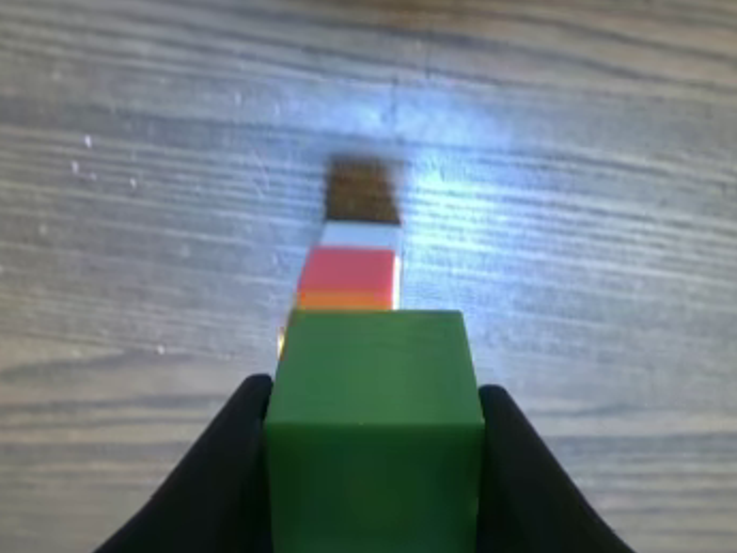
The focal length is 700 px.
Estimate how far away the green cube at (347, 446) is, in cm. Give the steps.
True size ≈ 2.5 cm
Opposite edges: (268, 446), (481, 446)
Size in pixels = 481 - 268 = 213 px
Depth = focal length × true size / size in pixels = 700 × 2.5 / 213 = 8.2 cm
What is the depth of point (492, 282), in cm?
23.9
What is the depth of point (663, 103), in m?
0.215
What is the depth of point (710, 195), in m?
0.224
